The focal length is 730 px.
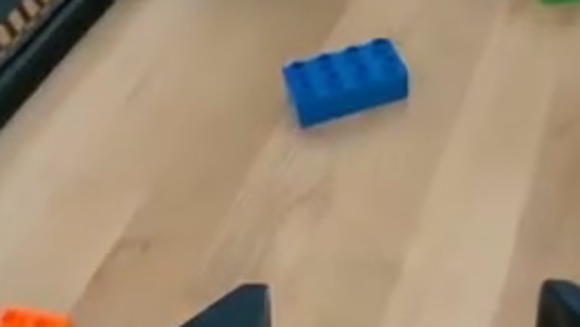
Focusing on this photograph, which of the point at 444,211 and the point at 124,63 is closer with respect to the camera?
the point at 444,211

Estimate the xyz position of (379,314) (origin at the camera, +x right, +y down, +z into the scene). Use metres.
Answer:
(0.040, 0.067, 0.316)

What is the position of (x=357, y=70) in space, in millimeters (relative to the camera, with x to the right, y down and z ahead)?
(37, -50, 397)

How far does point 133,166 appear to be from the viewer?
0.401 meters

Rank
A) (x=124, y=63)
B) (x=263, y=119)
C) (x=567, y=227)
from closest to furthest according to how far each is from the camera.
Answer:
(x=567, y=227) < (x=263, y=119) < (x=124, y=63)

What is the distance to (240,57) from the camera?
0.450 meters

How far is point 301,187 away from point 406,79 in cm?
8.5

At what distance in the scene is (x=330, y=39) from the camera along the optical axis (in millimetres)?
449

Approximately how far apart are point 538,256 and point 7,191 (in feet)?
0.910

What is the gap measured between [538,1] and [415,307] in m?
0.231

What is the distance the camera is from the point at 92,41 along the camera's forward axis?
1.576 ft

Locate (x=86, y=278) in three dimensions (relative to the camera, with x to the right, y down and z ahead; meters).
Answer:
(-0.097, 0.056, 0.353)

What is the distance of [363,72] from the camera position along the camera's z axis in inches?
15.60

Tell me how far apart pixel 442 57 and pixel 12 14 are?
72.57 inches

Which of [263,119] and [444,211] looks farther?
[263,119]

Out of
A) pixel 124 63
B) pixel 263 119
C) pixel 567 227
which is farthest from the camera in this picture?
pixel 124 63

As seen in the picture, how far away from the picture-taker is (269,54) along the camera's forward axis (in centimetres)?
44.6

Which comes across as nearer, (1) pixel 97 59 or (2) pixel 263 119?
(2) pixel 263 119

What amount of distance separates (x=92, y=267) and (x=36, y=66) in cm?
15.8

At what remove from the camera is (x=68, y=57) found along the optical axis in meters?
0.473

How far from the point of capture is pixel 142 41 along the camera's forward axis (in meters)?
0.473

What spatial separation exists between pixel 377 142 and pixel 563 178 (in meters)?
0.097

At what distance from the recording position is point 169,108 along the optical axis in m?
0.427
